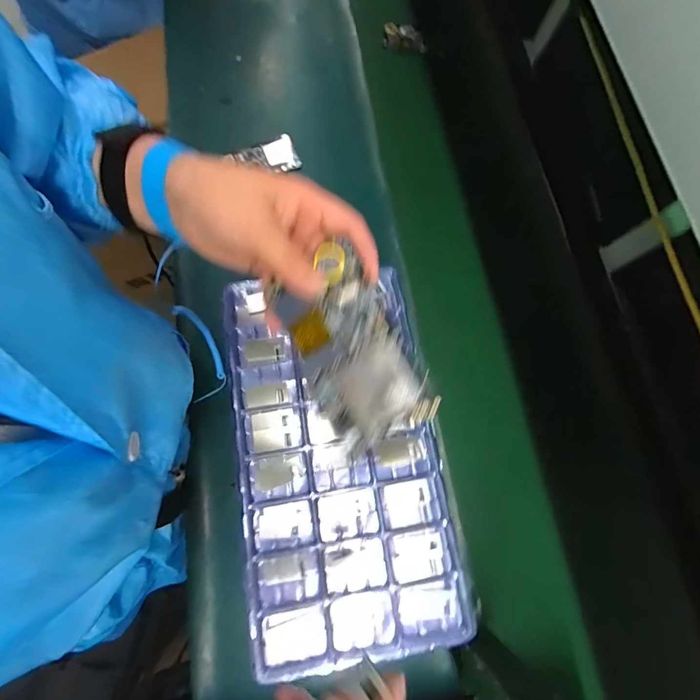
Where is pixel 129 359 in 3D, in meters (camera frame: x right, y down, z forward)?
(-0.142, 0.006, 0.243)

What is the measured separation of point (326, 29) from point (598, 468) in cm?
94.9

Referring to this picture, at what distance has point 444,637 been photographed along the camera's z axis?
0.349 meters

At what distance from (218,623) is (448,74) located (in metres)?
0.966

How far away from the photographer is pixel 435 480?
39.1 cm

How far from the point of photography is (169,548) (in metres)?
0.419

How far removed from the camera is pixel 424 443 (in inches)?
16.00

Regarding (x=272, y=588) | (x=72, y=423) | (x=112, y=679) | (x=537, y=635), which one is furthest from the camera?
(x=112, y=679)

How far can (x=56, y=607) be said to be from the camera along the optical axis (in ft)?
0.707

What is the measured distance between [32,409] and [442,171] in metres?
0.775

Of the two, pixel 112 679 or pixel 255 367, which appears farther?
pixel 112 679

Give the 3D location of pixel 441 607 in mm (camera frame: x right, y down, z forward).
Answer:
(87, 247, 361)

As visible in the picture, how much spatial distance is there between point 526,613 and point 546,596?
0.126ft

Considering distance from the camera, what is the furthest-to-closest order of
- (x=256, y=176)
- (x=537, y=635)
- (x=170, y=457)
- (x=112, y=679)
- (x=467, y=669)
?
(x=112, y=679) → (x=537, y=635) → (x=467, y=669) → (x=170, y=457) → (x=256, y=176)

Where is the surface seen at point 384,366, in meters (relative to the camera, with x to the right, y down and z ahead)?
(0.021, 0.010, 0.232)

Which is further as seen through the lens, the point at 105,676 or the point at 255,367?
the point at 105,676

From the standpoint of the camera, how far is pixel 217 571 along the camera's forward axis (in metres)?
0.468

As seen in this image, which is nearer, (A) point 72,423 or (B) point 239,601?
(A) point 72,423

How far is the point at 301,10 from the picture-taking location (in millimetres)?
729

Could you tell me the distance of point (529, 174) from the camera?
25.34 inches

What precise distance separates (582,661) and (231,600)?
1.509ft

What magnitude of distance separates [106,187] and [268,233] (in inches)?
4.95

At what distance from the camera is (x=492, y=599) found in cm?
58.4
